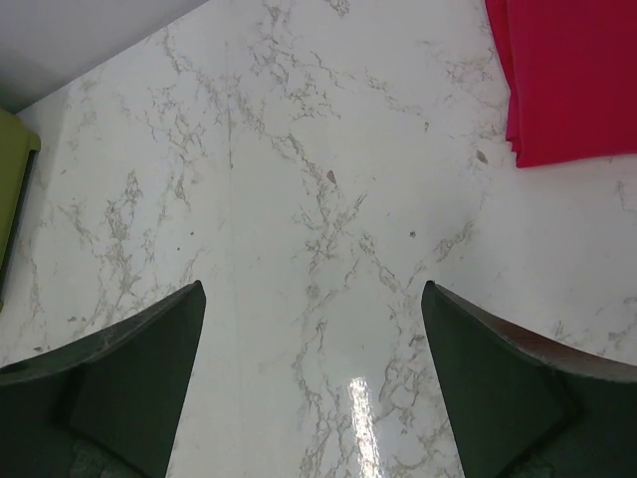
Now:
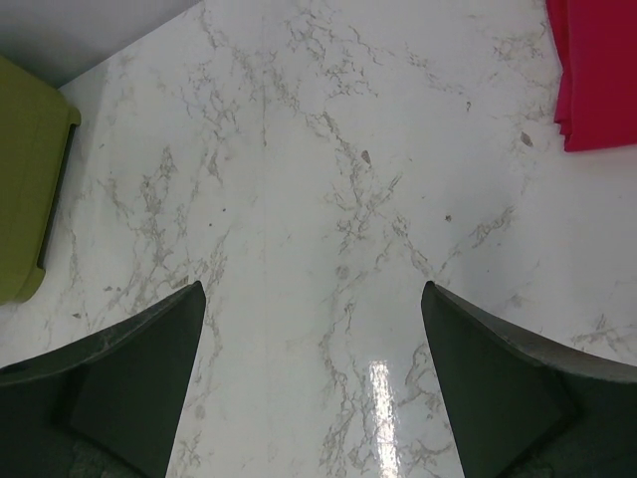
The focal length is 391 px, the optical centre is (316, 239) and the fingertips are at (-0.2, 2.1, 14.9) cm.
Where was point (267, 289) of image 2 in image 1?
[238, 312]
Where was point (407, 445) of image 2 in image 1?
[384, 462]
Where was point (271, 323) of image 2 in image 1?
[243, 346]
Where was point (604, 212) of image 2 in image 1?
[557, 224]
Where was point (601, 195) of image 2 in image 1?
[553, 208]
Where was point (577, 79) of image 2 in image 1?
[525, 99]
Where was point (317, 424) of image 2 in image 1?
[292, 447]
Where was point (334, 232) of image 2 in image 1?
[303, 252]
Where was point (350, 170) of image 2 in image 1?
[317, 190]
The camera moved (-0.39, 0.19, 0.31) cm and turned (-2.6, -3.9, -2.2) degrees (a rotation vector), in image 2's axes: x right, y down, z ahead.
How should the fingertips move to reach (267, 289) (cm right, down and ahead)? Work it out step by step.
Same point in image 1: (238, 312)
Lens distortion: small
Without the rotation = (238, 312) rotated by (2.6, 3.9, 2.2) degrees = (263, 291)
Parallax in x = 263 - 267 = -4 px, too small to triangulate
Depth ≈ 36.6 cm
Right of the camera = (x - centre x) × depth / focal length = (267 - 316) × 36.6 / 391 = -4.6 cm
Down from the camera = (y - centre y) × depth / focal length = (289 - 239) × 36.6 / 391 = 4.7 cm
Offset = (right, down, depth) - fingertips = (-4.6, 4.7, 36.6) - (-0.2, 2.1, 14.9) = (-4.4, 2.6, 21.7) cm
Between the fingers? no
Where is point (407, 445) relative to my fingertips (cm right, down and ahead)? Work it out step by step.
Same point in image 1: (384, 462)
Lens distortion: small
Without the rotation = (384, 462) rotated by (2.6, 3.9, 2.2) degrees = (402, 445)
Parallax in x = 402 - 407 = -5 px, too small to triangulate
Depth ≈ 27.5 cm
Right of the camera = (x - centre x) × depth / focal length = (407 - 316) × 27.5 / 391 = 6.4 cm
Down from the camera = (y - centre y) × depth / focal length = (445 - 239) × 27.5 / 391 = 14.5 cm
Offset = (right, down, depth) - fingertips = (6.4, 14.5, 27.5) - (-0.2, 2.1, 14.9) = (6.6, 12.4, 12.6) cm
Between the fingers? no
